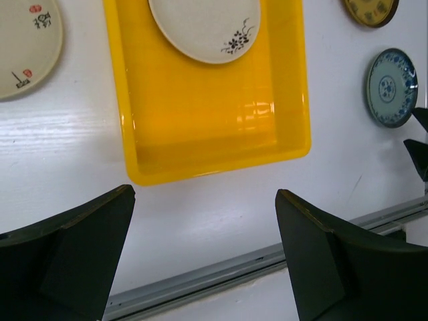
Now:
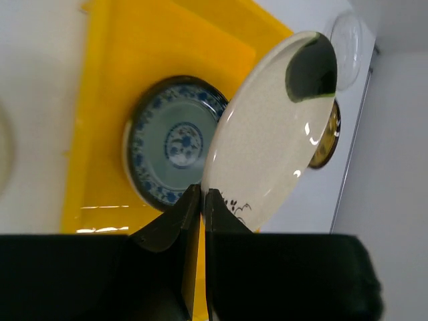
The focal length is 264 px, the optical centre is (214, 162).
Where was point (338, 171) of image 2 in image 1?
[417, 34]
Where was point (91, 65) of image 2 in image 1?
out of view
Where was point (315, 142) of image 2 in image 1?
out of view
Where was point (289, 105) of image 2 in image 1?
out of view
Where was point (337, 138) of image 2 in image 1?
out of view
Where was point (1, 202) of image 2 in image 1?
[77, 65]
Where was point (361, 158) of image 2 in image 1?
out of view
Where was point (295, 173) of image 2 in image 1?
out of view
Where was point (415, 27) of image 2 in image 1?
out of view
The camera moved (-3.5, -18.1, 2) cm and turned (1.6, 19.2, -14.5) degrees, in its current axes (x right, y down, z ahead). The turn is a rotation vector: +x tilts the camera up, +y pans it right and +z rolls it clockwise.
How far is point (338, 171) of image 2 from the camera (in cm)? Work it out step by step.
Match in image 1: (417, 34)
Lens distortion: small
Corrected for the turn = (417, 34) rotated by (-1.6, -19.2, 14.5) degrees = (320, 99)
Shift in y = 99 - 171 = -72 px
Pixels from centre = 99 - 162 = -63 px
Depth = (focal length * move down - pixels from centre * move ahead) / shift = (264 * (-18.1) - (-63) * 2) / (-72) = (-4778.4 - (-126)) / (-72) = -4652.4 / (-72) = 64.6 cm
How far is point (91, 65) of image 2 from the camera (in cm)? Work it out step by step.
Match in image 1: out of view, so can't triangulate
Depth by eye ~ 18.3 cm
